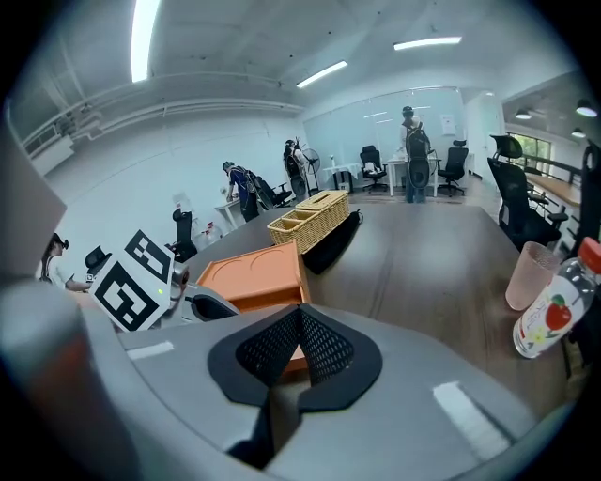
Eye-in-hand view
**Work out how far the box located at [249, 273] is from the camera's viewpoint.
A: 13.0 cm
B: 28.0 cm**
B

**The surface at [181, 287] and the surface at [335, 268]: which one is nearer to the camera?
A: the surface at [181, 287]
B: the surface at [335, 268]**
A

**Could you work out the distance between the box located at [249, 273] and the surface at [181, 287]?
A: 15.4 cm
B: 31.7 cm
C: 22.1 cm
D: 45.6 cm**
A

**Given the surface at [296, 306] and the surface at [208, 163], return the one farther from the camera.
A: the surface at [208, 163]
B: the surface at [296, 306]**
A

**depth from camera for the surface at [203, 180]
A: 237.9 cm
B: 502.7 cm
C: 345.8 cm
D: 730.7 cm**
A

